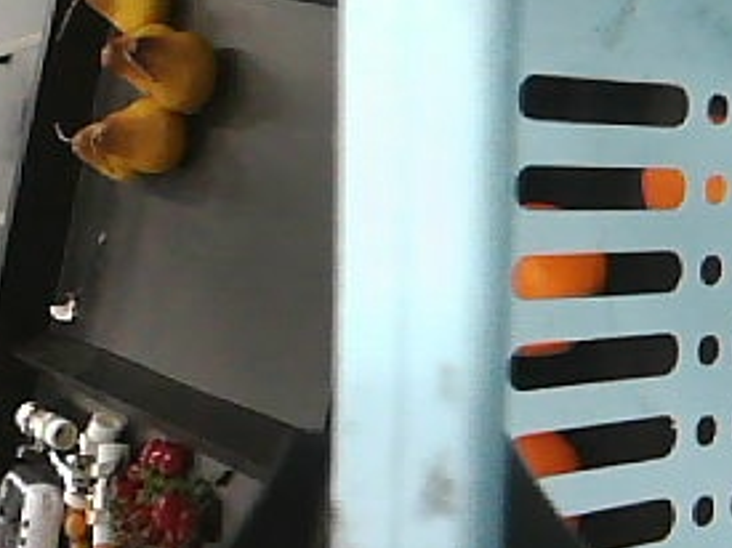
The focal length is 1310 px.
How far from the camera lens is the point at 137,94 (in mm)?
1410

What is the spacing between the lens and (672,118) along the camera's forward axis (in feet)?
0.907

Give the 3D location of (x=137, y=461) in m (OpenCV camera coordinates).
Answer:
(-0.218, 0.178, 1.284)

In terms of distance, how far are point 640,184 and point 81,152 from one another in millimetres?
1094

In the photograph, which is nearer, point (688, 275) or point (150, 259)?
point (688, 275)

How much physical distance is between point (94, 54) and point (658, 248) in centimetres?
127.3

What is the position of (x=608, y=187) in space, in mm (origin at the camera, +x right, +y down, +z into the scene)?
(53, -19, 287)

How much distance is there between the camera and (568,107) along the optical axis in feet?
0.885

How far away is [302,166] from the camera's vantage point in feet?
3.673

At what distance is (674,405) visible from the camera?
0.926 feet

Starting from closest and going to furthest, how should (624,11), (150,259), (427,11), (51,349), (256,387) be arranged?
1. (427,11)
2. (624,11)
3. (256,387)
4. (150,259)
5. (51,349)

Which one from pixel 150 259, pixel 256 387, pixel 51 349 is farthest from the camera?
pixel 51 349

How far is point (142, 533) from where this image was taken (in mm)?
1208

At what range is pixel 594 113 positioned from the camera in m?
0.280

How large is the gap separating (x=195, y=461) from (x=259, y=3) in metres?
0.424

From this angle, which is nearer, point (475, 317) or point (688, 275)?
point (475, 317)

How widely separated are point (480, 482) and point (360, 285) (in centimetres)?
1.4

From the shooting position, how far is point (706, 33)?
0.885 feet

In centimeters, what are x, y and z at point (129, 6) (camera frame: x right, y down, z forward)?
(-24.0, -27.2, 133.4)

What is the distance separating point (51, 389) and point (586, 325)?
127.1cm

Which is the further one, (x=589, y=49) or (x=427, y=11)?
(x=589, y=49)

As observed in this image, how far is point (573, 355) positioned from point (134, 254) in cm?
111.6

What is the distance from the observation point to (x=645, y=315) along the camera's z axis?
0.277 m
